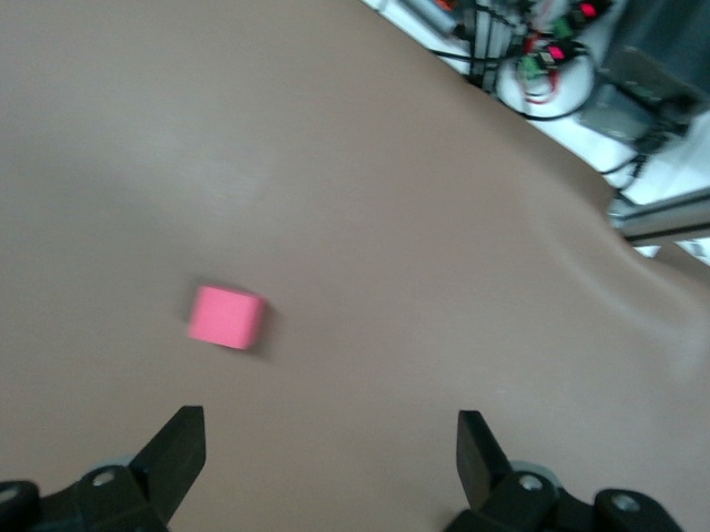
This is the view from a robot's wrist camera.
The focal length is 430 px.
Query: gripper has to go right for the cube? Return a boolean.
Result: False
